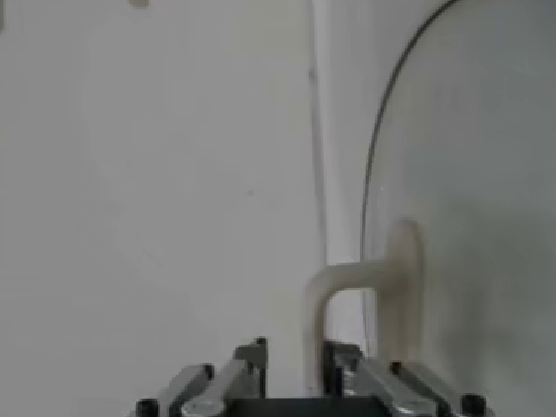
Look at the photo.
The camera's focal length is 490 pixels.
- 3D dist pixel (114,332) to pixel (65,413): 0.103 m
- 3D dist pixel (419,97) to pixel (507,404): 0.144 m
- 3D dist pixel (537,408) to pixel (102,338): 0.420 m
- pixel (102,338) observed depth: 0.486 m
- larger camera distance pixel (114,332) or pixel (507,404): pixel (114,332)
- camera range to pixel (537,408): 0.168 m
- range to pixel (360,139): 0.350 m
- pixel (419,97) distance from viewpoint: 0.246 m
